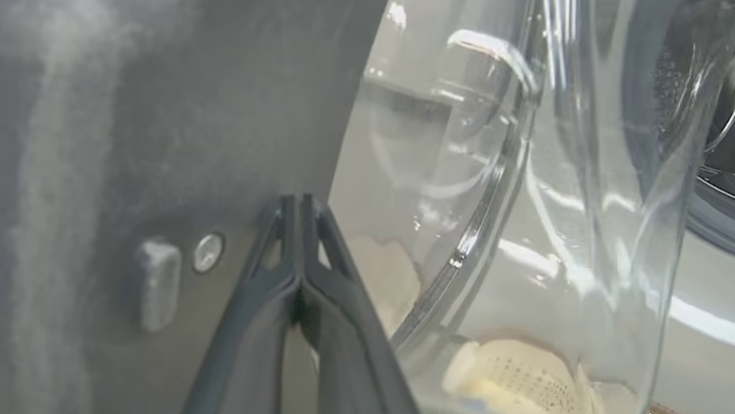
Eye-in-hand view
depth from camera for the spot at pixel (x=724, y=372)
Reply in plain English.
From where the picture was taken, the spot at pixel (x=724, y=372) is about 19.3 inches away.
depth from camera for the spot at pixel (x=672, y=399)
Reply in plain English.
From where the picture was taken, the spot at pixel (x=672, y=399) is about 21.0 inches away.
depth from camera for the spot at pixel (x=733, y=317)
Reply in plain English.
From where the picture was taken, the spot at pixel (x=733, y=317) is about 18.9 inches away.
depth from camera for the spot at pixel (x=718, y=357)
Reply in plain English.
From where the picture was taken, the spot at pixel (x=718, y=357) is about 19.2 inches away.
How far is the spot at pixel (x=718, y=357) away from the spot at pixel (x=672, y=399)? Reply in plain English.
The direct distance between the spot at pixel (x=718, y=357) and the spot at pixel (x=672, y=399) works out to 2.8 inches.
